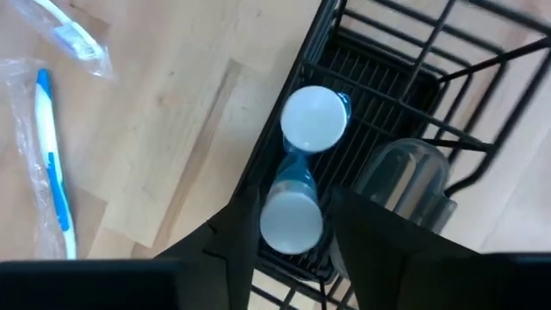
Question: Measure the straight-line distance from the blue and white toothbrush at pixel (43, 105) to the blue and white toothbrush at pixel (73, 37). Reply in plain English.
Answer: As the crow flies, the blue and white toothbrush at pixel (43, 105) to the blue and white toothbrush at pixel (73, 37) is 2.2 inches.

